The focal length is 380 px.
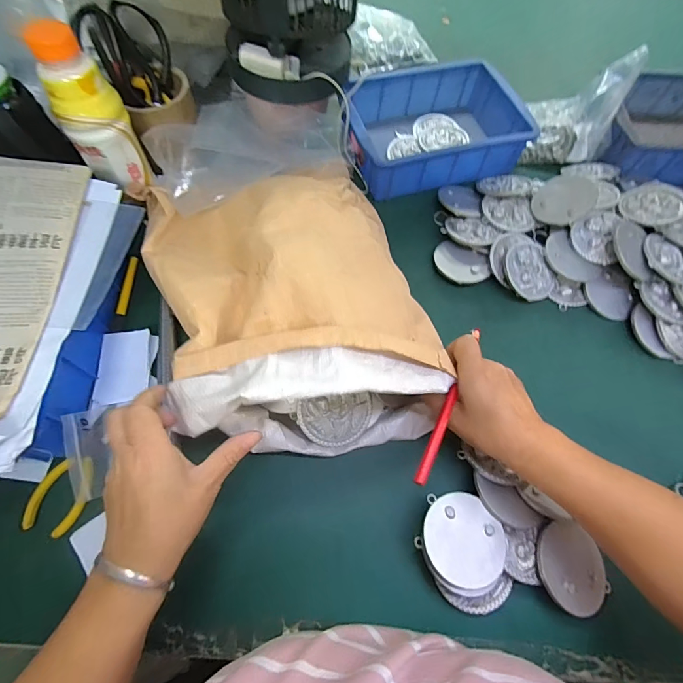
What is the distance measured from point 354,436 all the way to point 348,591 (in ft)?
0.44

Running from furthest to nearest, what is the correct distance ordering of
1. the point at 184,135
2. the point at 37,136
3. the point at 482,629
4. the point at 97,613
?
the point at 184,135, the point at 37,136, the point at 482,629, the point at 97,613

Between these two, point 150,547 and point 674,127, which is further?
point 674,127

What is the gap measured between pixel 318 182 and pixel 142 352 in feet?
0.91

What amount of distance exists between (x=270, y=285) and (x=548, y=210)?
39.5 cm

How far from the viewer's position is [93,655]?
226mm

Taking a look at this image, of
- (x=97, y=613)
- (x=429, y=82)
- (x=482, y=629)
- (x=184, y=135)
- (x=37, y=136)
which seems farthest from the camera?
(x=429, y=82)

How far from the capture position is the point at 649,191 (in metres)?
0.51

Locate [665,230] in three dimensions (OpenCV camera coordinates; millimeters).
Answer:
(401, -137, 475)

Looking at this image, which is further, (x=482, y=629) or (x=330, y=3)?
(x=330, y=3)

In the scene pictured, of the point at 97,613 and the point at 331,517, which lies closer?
the point at 97,613

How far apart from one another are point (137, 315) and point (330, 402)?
253 mm

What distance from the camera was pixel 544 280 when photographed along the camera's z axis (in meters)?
0.48

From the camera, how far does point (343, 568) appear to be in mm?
348

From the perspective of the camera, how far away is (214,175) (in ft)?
1.62

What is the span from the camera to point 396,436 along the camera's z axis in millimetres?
391

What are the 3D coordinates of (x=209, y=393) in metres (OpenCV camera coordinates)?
(-0.102, 0.040, 0.294)

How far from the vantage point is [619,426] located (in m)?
0.43

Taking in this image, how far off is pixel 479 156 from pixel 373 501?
1.536 ft

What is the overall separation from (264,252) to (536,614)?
15.96 inches

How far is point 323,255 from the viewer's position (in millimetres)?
348

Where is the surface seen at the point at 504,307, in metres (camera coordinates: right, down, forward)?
(0.204, -0.043, 0.479)

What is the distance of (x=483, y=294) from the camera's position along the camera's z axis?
18.95 inches
